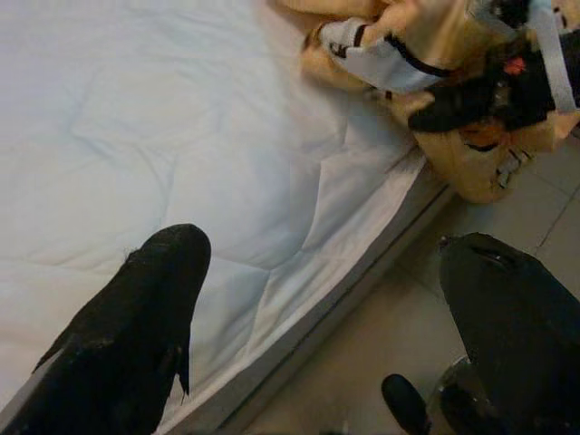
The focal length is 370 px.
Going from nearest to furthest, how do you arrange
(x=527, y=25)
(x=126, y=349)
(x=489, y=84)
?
(x=126, y=349)
(x=527, y=25)
(x=489, y=84)

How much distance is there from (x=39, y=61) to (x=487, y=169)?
1.547ft

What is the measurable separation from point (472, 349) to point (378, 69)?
0.264 meters

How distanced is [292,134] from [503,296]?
271 millimetres

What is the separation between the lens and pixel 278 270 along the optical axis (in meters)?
0.305

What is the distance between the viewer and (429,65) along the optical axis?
28.6 centimetres

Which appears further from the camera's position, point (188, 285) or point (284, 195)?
point (284, 195)

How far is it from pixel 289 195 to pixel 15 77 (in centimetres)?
26.7

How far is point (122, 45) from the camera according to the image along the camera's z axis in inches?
14.07

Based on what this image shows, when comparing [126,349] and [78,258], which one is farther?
[78,258]

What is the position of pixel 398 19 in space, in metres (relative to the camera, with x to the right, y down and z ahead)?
(0.075, -0.143, 0.263)

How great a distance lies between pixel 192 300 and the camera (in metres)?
0.090

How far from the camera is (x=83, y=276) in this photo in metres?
0.245

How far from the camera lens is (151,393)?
0.069 m

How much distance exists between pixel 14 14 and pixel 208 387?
41.2 centimetres

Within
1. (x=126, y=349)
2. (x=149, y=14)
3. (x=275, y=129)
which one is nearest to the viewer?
(x=126, y=349)

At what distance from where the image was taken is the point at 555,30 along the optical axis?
0.227m

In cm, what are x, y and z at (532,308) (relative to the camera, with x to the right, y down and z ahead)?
(4.3, 1.6, 6.6)

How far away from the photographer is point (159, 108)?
318 millimetres

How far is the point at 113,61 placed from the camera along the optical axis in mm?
345

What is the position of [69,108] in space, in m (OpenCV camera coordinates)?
(-0.191, -0.093, 0.311)

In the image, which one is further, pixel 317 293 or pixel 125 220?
pixel 317 293

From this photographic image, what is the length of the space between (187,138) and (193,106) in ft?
0.119
